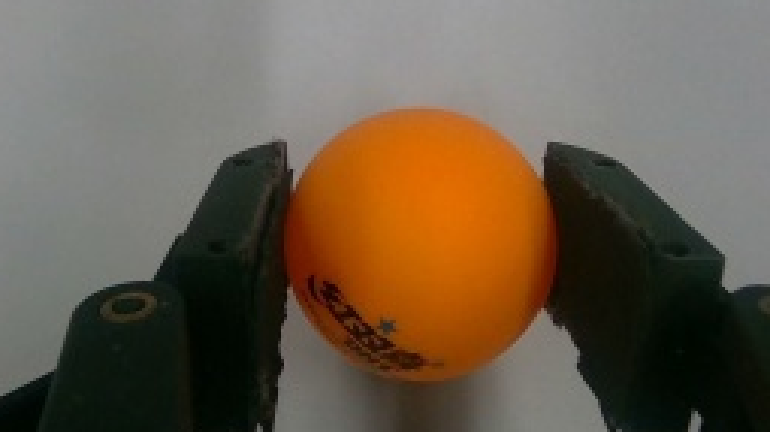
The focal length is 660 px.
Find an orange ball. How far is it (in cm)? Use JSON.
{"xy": [418, 228], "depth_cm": 7.5}
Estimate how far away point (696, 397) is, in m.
0.073
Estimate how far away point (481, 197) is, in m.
0.080
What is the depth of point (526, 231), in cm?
8.1
